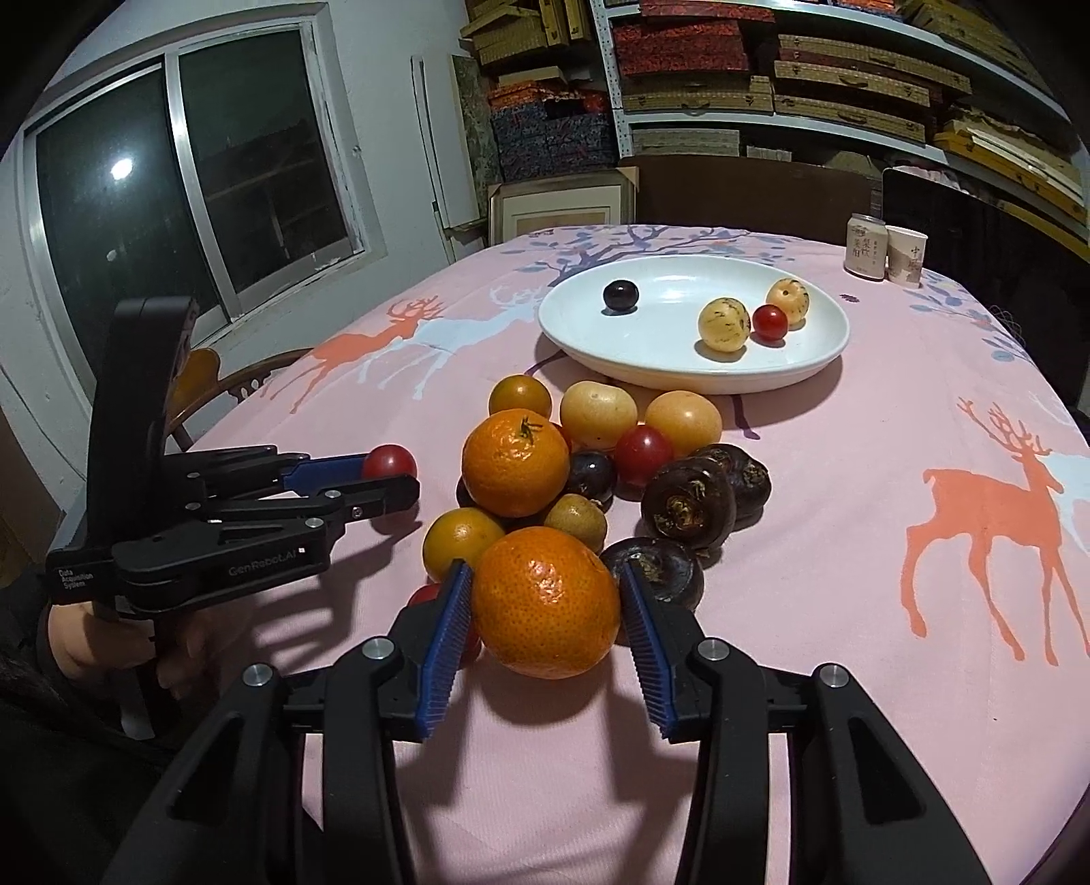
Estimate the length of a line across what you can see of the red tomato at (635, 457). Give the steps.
Actual size ~ 3.0 cm
Edge pixels: (617, 475), (662, 433)
Size in the image = sqrt((662 - 617)**2 + (475 - 433)**2) = 62 px
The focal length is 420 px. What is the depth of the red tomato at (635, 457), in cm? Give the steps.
Depth = focal length * actual size / size in the image = 420 * 3.0 / 62 = 20.3 cm
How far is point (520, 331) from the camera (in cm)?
38.3
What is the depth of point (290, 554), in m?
0.123
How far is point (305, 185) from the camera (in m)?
1.049
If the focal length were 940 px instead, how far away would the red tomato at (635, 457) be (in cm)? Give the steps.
Depth = focal length * actual size / size in the image = 940 * 3.0 / 62 = 45.5 cm
